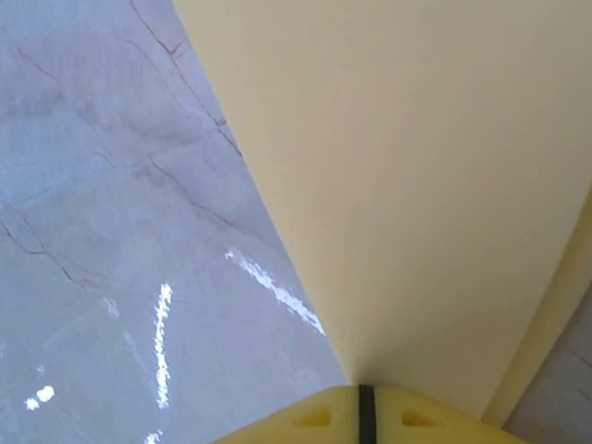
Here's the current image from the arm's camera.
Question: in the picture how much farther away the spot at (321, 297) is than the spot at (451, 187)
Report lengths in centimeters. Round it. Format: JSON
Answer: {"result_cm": 2}

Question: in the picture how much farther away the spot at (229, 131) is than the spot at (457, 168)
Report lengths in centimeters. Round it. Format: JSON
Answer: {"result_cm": 3}

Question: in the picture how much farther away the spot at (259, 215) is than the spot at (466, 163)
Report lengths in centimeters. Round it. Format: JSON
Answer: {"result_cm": 3}

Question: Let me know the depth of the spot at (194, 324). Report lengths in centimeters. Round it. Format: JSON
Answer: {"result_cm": 12}

